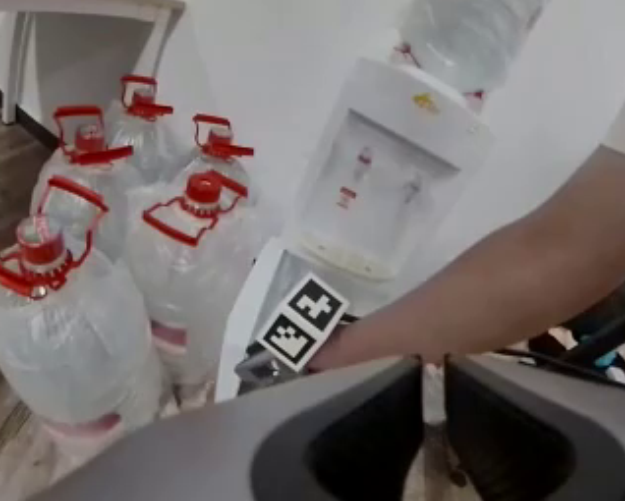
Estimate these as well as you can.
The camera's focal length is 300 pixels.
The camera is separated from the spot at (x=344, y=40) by 67 cm.
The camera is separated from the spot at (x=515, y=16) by 35 cm.
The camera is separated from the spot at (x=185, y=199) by 57 cm.
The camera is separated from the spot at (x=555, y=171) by 64 cm.
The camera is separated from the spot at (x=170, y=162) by 80 cm.
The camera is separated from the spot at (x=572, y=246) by 18 cm.
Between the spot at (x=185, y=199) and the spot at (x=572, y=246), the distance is 60 cm.
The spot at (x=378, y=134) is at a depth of 51 cm.
